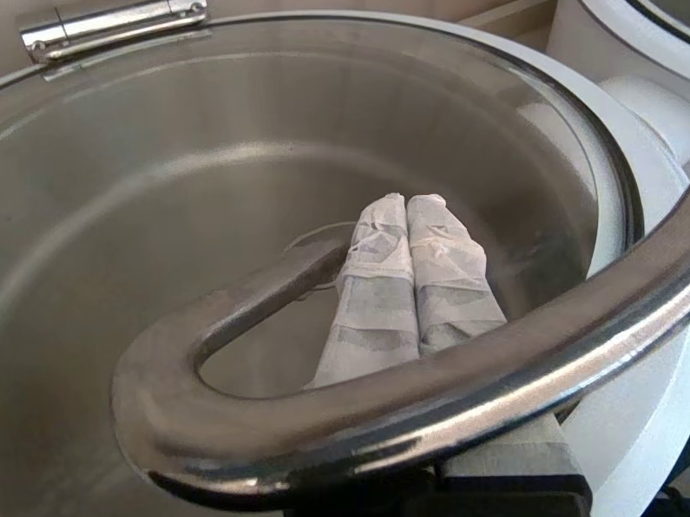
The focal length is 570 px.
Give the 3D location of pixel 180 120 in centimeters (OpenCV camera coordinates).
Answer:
(-10.5, -8.9, 36.5)

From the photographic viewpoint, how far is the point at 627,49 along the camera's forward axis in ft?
1.143

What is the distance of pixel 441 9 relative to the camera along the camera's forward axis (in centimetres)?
51.8

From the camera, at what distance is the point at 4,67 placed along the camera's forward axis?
0.373m

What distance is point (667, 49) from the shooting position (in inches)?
12.90

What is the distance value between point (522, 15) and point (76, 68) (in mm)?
423

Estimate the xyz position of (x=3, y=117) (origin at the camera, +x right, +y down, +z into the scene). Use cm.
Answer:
(-18.8, -7.8, 31.3)

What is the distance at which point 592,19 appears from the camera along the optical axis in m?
0.365

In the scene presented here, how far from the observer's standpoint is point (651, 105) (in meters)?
0.336

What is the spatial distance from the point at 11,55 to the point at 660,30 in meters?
0.413

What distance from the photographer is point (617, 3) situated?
35.3 cm

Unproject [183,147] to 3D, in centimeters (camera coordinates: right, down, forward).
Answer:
(-10.3, -7.2, 36.5)

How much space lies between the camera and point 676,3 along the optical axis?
1.418ft

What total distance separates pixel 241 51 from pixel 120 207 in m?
0.126

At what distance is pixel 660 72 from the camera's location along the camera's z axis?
13.32 inches
